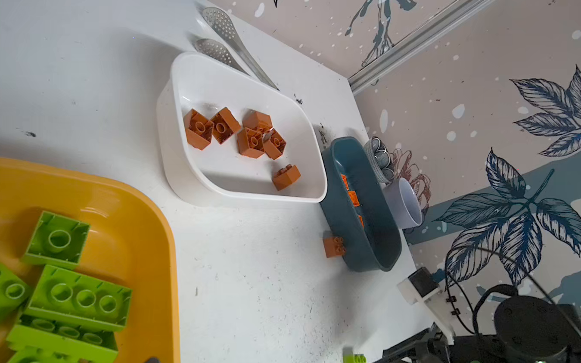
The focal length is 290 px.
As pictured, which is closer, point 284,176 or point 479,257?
point 284,176

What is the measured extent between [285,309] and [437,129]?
2.209ft

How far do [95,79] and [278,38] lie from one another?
457 mm

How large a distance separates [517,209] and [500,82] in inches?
11.59

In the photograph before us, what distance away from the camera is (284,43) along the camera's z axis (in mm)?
697

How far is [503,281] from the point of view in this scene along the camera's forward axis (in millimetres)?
723

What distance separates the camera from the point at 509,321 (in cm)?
28.1

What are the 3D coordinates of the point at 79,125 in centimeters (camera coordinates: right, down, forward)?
(-19.6, -4.8, 27.5)

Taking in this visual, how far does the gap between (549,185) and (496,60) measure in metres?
0.309

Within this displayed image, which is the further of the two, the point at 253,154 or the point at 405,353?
the point at 253,154

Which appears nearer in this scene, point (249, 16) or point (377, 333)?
point (377, 333)

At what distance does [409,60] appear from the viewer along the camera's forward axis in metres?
0.870

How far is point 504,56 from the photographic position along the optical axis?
727 millimetres

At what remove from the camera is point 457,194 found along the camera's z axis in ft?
2.588

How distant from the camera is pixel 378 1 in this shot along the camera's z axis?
0.698 meters

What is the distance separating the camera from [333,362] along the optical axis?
0.411 metres

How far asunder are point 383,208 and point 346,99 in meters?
0.354

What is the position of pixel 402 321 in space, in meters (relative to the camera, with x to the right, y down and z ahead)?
(0.247, 0.289, 0.622)

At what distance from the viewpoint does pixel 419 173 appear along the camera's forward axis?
85.3cm

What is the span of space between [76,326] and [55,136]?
0.501 feet

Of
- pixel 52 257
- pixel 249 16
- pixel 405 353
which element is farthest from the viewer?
pixel 249 16

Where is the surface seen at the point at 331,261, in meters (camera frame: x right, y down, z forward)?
(0.072, 0.131, 0.501)

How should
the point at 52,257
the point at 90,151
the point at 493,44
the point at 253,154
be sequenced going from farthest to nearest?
the point at 493,44 → the point at 253,154 → the point at 90,151 → the point at 52,257
